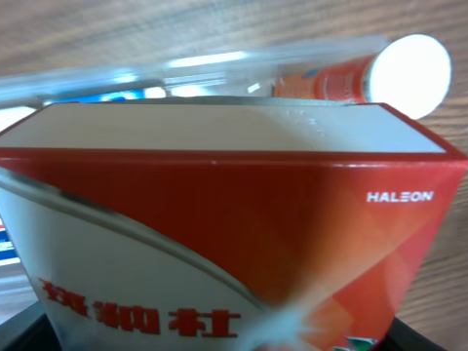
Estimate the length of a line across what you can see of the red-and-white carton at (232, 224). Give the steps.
Actual size ~ 7.3 cm
Edge pixels: (4, 224), (440, 224)
Size in the image = 440 - 4 = 436 px
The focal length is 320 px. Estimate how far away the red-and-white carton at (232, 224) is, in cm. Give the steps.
Depth = focal length * actual size / size in the image = 320 * 7.3 / 436 = 5.4 cm
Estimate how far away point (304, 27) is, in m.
0.26
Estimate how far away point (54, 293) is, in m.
0.06
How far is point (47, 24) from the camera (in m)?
0.23
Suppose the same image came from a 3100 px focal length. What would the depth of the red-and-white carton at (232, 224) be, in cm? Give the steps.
Depth = focal length * actual size / size in the image = 3100 * 7.3 / 436 = 51.9 cm
